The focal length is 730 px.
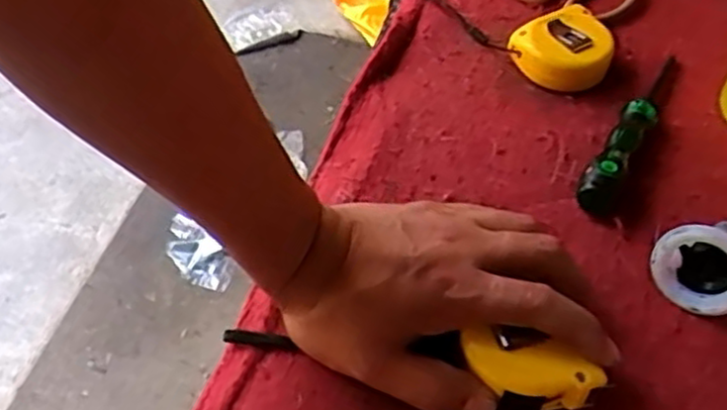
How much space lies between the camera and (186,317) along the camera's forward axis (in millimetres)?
1351

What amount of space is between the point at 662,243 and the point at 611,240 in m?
0.04

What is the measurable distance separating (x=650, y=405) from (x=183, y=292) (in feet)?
3.67

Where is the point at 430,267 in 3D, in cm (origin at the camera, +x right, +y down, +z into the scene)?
(3.5, 3.3, 38.0)

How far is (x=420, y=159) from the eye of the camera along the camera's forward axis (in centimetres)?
49.8

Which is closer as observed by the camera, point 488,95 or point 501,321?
point 501,321

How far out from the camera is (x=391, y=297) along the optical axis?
37.5cm

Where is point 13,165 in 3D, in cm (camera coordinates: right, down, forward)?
(-76.0, -8.5, 158.3)

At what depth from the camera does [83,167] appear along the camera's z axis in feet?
5.15

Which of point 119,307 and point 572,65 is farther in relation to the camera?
point 119,307

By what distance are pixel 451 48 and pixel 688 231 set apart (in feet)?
0.80

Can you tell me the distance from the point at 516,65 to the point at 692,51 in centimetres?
14.9

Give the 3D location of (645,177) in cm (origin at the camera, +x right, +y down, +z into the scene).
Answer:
(18.6, -1.8, 48.1)

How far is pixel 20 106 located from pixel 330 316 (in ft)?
5.08

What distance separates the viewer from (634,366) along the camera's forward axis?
40.1 centimetres

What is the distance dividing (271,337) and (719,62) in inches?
16.25

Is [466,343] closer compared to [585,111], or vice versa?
[466,343]

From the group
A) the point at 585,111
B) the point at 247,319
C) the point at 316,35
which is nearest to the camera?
the point at 247,319

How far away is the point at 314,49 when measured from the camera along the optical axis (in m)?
1.80

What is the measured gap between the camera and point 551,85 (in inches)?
21.30

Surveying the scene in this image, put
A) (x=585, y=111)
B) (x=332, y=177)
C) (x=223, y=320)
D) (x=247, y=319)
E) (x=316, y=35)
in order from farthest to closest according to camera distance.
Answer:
(x=316, y=35) → (x=223, y=320) → (x=585, y=111) → (x=332, y=177) → (x=247, y=319)

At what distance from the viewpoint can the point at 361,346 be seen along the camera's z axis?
0.37 meters

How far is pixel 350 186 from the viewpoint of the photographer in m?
0.48
